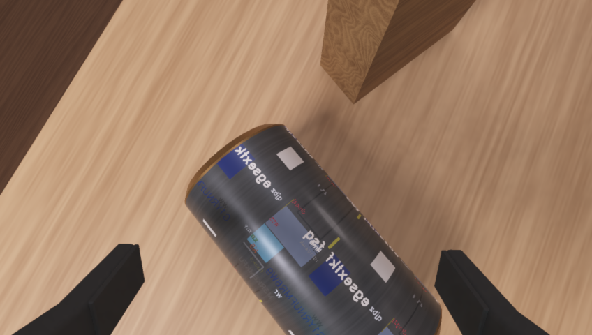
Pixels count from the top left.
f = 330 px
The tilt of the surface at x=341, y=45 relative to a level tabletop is 90°.
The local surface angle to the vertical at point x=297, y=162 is 47°.
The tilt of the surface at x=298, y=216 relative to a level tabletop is 11°.
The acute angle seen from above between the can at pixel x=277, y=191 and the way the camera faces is 36°.
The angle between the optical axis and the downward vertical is 10°.
